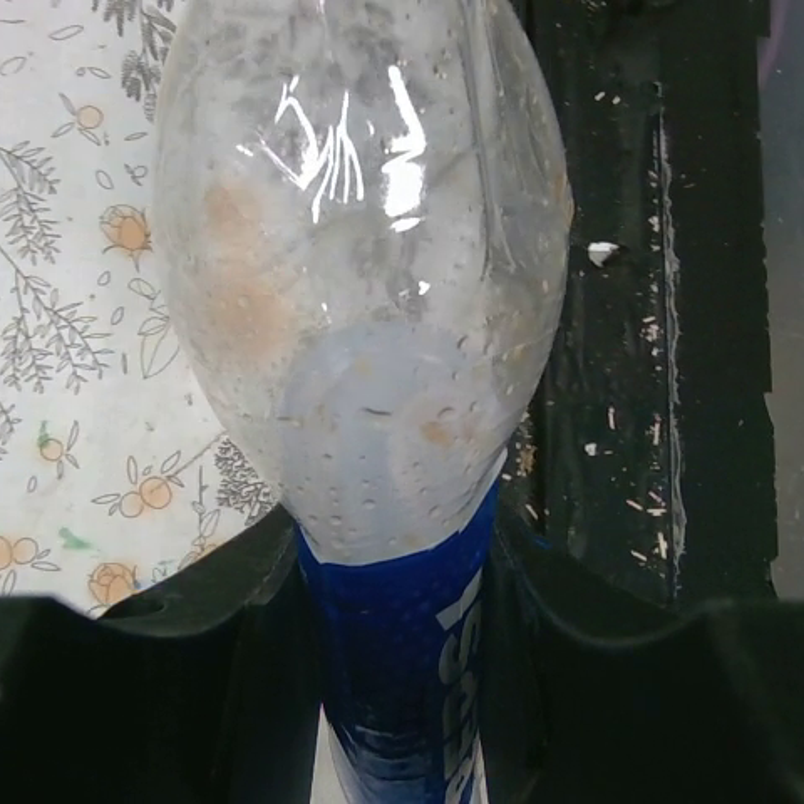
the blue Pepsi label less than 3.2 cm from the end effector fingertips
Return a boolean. false
